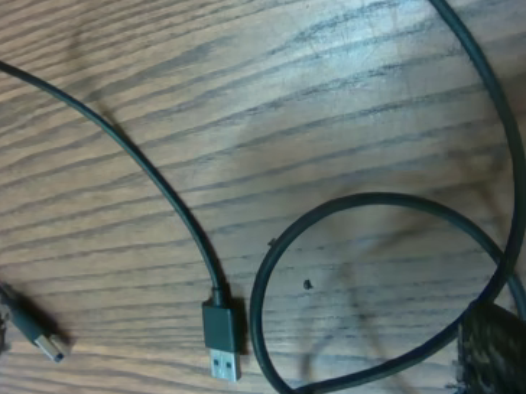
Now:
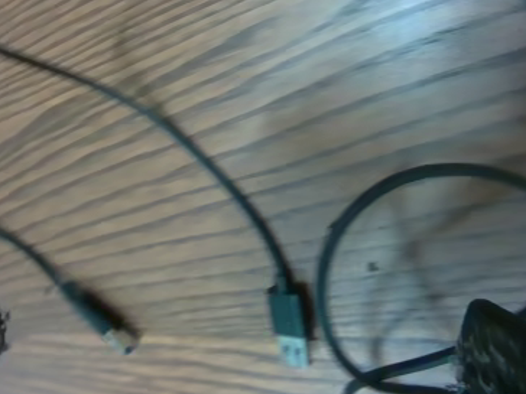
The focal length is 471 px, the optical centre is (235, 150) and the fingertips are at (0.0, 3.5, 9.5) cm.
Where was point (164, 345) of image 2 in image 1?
[95, 354]
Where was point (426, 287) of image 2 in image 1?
[357, 307]
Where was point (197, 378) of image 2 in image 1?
[126, 389]
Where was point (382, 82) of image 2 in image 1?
[328, 109]
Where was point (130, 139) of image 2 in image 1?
[76, 143]
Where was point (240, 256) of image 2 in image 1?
[180, 267]
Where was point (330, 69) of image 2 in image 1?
[280, 92]
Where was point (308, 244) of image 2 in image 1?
[247, 260]
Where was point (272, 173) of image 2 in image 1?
[217, 188]
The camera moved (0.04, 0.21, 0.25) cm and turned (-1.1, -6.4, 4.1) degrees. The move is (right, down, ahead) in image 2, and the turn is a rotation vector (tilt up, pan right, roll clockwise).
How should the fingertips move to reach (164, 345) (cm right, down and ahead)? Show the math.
Match in image 1: (95, 354)
Lens distortion: small
Without the rotation = (95, 354) rotated by (1.1, 6.4, -4.1) degrees = (165, 346)
Disparity in x = 165 - 164 = 1 px, too small to triangulate
Estimated depth ≈ 22.8 cm
Right of the camera = (x - centre x) * depth / focal length = (164 - 235) * 22.8 / 471 = -3.4 cm
Down from the camera = (y - centre y) * depth / focal length = (345 - 150) * 22.8 / 471 = 9.4 cm
From the fingertips = (right, down, depth) - fingertips = (-3.4, 9.4, 22.8) - (0.0, 3.5, 9.5) = (-3.4, 5.9, 13.3) cm
Would closing now pinch that exact spot? no
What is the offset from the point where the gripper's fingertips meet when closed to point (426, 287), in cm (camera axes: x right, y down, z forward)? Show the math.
Match in image 1: (357, 307)
Lens distortion: small
Without the rotation = (357, 307) rotated by (1.1, 6.4, -4.1) degrees = (425, 291)
Disparity in y = 291 - 287 = 4 px, too small to triangulate
Estimated depth ≈ 15.9 cm
Right of the camera = (x - centre x) * depth / focal length = (426 - 235) * 15.9 / 471 = 6.4 cm
Down from the camera = (y - centre y) * depth / focal length = (287 - 150) * 15.9 / 471 = 4.6 cm
From the fingertips = (right, down, depth) - fingertips = (6.4, 4.6, 15.9) - (0.0, 3.5, 9.5) = (6.4, 1.1, 6.4) cm
Would closing now pinch that exact spot? no
